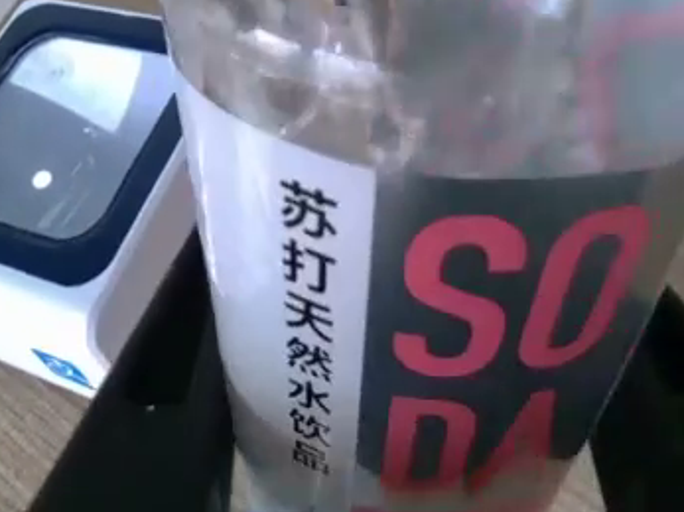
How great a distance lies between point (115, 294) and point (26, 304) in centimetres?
2.2

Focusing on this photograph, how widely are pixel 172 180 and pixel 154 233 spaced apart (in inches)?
0.59

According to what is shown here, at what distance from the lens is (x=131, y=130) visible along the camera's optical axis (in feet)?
0.580

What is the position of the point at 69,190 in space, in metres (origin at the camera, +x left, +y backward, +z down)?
(0.074, -0.171, -0.018)

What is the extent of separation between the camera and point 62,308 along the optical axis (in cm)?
15.8

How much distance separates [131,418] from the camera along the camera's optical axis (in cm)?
7.8

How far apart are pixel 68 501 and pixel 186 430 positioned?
1.5 centimetres

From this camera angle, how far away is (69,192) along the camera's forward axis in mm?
171

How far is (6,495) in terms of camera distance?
0.612ft

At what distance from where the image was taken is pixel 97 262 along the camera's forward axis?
0.161 m

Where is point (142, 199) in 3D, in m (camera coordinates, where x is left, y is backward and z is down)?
(0.053, -0.168, -0.015)

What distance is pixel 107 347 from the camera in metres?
0.164

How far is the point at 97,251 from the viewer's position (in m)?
0.163

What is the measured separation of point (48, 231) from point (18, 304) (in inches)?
0.79

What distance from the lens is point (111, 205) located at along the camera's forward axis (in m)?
0.168

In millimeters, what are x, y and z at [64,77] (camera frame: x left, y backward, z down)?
(85, -191, -54)

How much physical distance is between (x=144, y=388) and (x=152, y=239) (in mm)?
92
